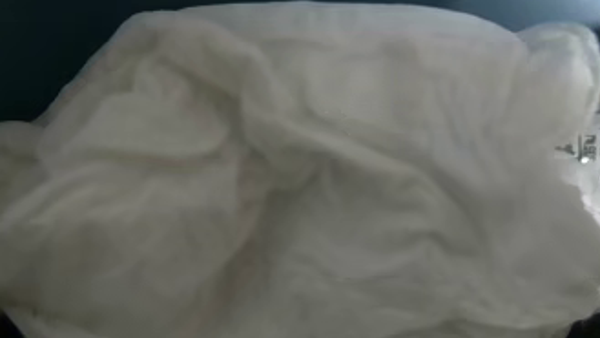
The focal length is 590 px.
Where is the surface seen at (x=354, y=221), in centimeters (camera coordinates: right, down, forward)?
(0.7, 0.7, 7.6)

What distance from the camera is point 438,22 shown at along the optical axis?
0.07 m

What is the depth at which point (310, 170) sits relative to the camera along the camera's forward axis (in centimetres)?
7.7

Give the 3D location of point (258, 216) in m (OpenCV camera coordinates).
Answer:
(-0.006, 0.006, 0.079)

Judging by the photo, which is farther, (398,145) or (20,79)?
(20,79)

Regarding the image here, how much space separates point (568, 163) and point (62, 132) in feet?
0.23

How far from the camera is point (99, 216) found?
0.07 meters

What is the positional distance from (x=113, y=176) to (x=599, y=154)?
6.8 centimetres

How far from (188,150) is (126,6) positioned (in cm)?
3.2

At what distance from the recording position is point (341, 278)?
0.249 feet

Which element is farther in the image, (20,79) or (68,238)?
(20,79)

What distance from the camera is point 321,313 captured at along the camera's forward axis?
77 millimetres

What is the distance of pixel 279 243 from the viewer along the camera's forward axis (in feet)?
0.26

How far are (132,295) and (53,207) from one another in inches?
0.59

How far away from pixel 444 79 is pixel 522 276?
2.7 cm

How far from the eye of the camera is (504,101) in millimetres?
75

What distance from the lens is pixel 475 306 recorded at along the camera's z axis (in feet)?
0.25

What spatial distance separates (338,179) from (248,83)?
0.66 inches

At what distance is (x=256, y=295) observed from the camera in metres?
0.08

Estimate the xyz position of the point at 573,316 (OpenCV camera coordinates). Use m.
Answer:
(0.036, 0.019, 0.079)
